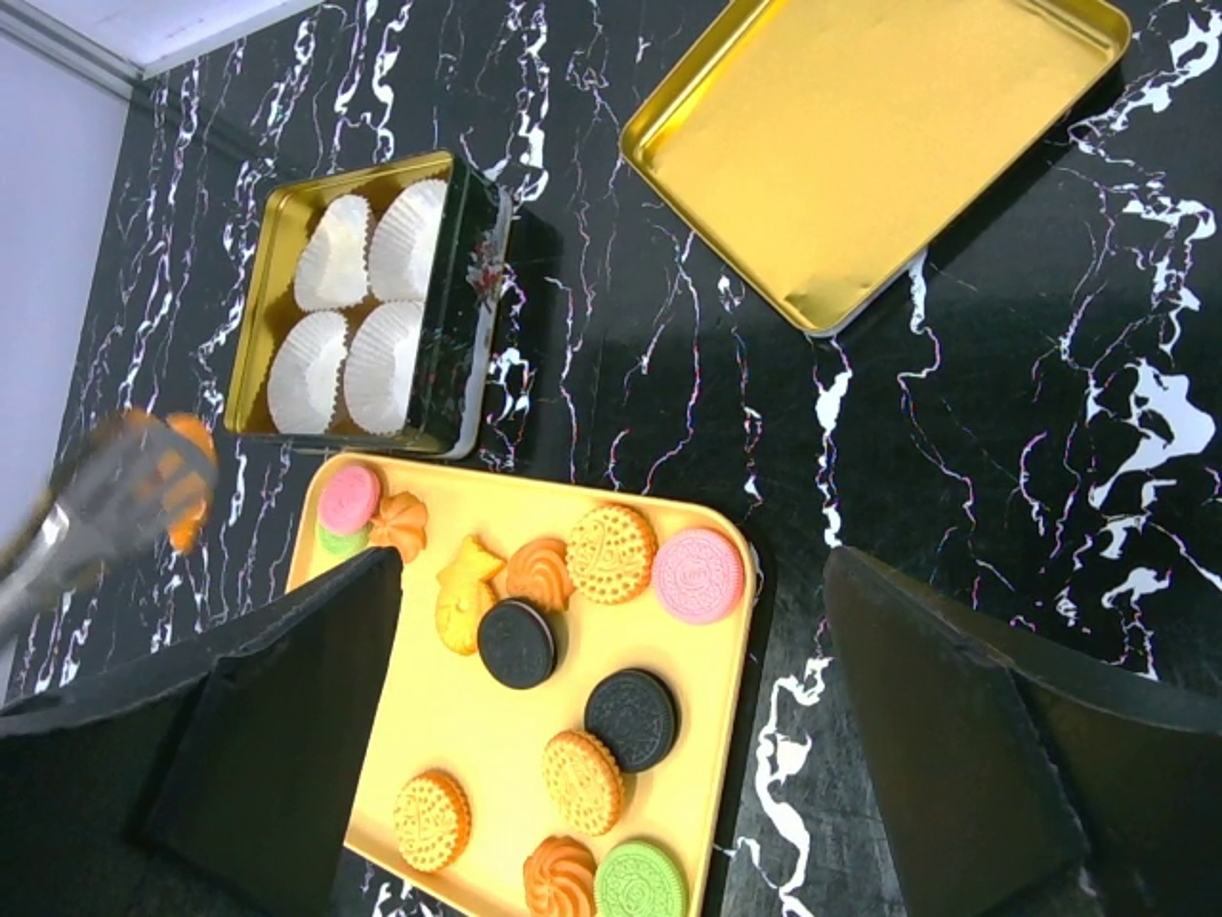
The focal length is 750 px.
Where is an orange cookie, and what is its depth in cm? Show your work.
Location: (583, 778)
Edge pixels: (560, 733), (607, 829)
Size in the image = √((607 - 560)² + (829 - 733)²) = 107 px
True size ≈ 4.7 cm
Distance from the camera = focal length × true size / size in the image = 750 × 4.7 / 107 = 32.9 cm
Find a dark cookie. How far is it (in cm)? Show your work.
Location: (631, 707)
Edge pixels: (602, 681), (667, 753)
Size in the image = √((667 - 602)² + (753 - 681)²) = 97 px
True size ≈ 4.4 cm
Distance from the camera = focal length × true size / size in the image = 750 × 4.4 / 97 = 34.0 cm
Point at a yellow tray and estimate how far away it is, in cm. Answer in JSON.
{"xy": [447, 717], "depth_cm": 41.1}
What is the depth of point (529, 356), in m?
0.430
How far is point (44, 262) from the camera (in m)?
0.711
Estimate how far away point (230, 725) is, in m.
0.085
